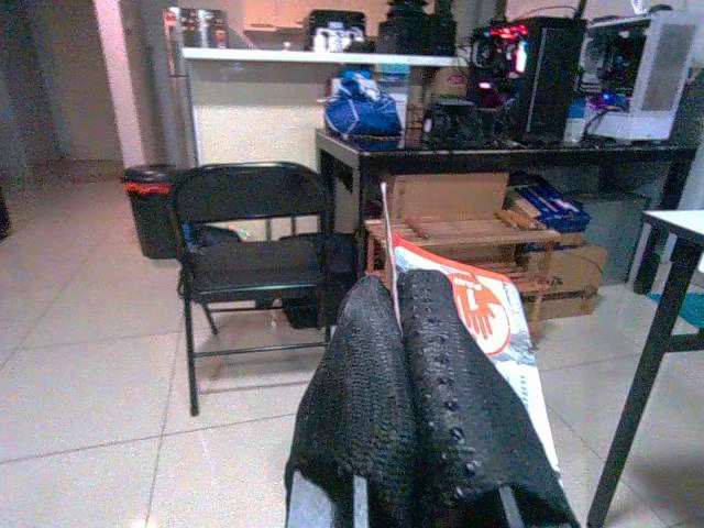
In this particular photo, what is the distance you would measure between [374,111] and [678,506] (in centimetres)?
135.7

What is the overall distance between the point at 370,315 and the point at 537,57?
1507mm

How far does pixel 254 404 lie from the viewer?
116.5 centimetres

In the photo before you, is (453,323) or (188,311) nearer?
(453,323)

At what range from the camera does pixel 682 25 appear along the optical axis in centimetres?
136.5

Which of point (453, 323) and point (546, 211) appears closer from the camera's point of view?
point (453, 323)

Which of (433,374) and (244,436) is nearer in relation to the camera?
(433,374)

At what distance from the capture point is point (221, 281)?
1.09 m

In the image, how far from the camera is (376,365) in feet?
0.22

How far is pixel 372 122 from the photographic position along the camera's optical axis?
1.56 meters

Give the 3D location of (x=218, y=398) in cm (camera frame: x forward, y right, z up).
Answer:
(117.9, -36.1, -35.7)

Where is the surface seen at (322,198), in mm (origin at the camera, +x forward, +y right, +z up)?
(1080, -78, 158)

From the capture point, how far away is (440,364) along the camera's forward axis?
2.60 inches

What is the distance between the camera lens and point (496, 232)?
50.36 inches

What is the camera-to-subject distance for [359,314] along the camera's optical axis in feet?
0.26

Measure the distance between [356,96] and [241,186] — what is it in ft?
2.45

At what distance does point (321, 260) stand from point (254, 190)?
24.9 cm

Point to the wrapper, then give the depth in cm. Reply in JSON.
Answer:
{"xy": [491, 319], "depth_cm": 12.0}
